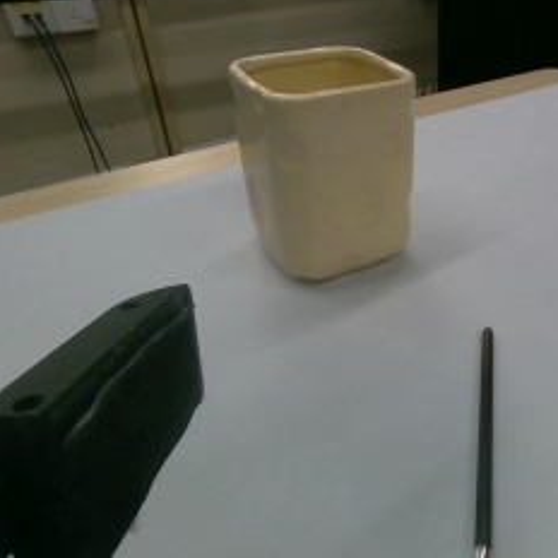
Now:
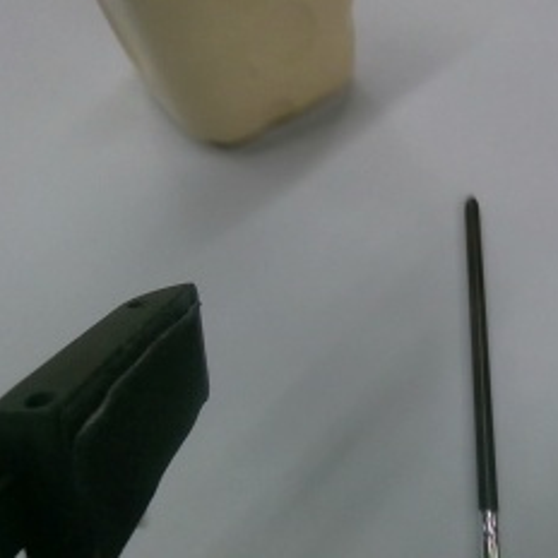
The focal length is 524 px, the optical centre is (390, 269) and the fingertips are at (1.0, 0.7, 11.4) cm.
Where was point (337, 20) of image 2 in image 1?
[398, 204]
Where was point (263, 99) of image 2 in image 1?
[340, 251]
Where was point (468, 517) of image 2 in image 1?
[465, 551]
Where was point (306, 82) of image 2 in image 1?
[372, 246]
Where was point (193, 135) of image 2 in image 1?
[287, 273]
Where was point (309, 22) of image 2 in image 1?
[378, 202]
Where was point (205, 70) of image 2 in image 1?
[307, 221]
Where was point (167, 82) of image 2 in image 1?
[279, 230]
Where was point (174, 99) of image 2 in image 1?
[281, 243]
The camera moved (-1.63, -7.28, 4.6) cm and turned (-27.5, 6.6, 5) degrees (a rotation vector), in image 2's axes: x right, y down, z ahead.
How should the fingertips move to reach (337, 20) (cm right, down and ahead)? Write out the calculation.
In image 1: (398, 204)
Lens distortion: small
Corrected for the turn = (398, 204) rotated by (27.5, -6.6, -5) degrees = (312, -91)
Disparity in y = -91 - 20 = -111 px
Pixels from centre = -91 - 269 = -360 px
Depth = (focal length * move down - pixels from centre * move ahead) / disparity = (524 * (-7.28) - (-360) * 4.6) / (-111) = (-3814.72 - (-1656)) / (-111) = -2158.72 / (-111) = 19.4 cm
Right of the camera = (x - centre x) * depth / focal length = (337 - 390) * 19.4 / 524 = -2.0 cm
Down from the camera = (y - centre y) * depth / focal length = (20 - 269) * 19.4 / 524 = -9.2 cm
Offset = (right, down, depth) - fingertips = (-2.0, -9.2, 19.4) - (1.0, 0.7, 11.4) = (-3.0, -9.9, 8.0) cm
Would the fingertips close on that exact spot? no
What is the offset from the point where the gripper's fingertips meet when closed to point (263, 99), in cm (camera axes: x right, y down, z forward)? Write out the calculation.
In image 1: (340, 251)
Lens distortion: small
Corrected for the turn = (340, 251) rotated by (27.5, -6.6, -5) degrees = (251, -22)
Disparity in y = -22 - 99 = -121 px
Pixels from centre = -22 - 269 = -291 px
Depth = (focal length * move down - pixels from centre * move ahead) / disparity = (524 * (-7.28) - (-291) * 4.6) / (-121) = (-3814.72 - (-1338.6)) / (-121) = -2476.12 / (-121) = 20.5 cm
Right of the camera = (x - centre x) * depth / focal length = (263 - 390) * 20.5 / 524 = -5.0 cm
Down from the camera = (y - centre y) * depth / focal length = (99 - 269) * 20.5 / 524 = -6.7 cm
Offset = (right, down, depth) - fingertips = (-5.0, -6.7, 20.5) - (1.0, 0.7, 11.4) = (-6.0, -7.4, 9.1) cm
Would the fingertips close on that exact spot? no
